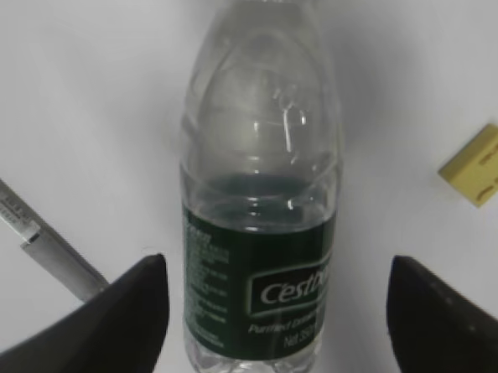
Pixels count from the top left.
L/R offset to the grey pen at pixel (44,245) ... left by 10.6 centimeters
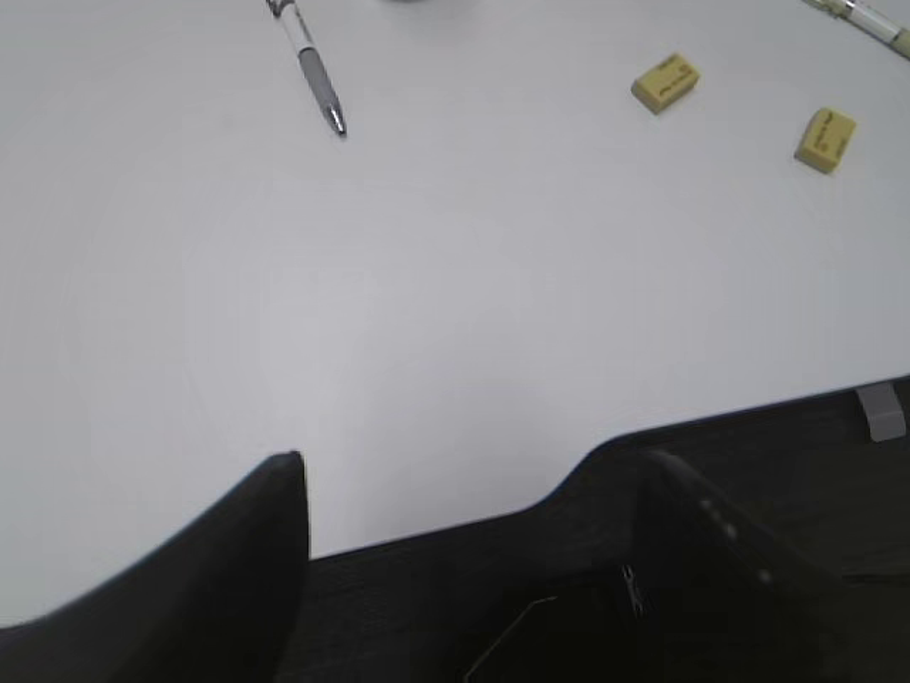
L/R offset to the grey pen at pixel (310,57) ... left by 8.5 centimeters
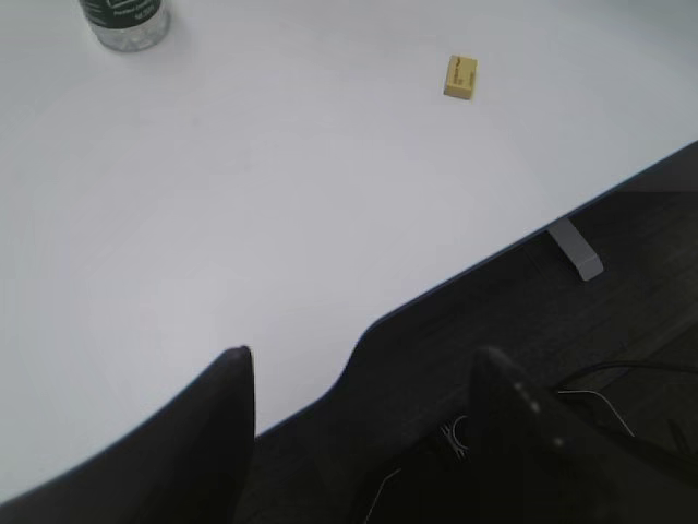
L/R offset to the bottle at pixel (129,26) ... left by 16.5 centimeters
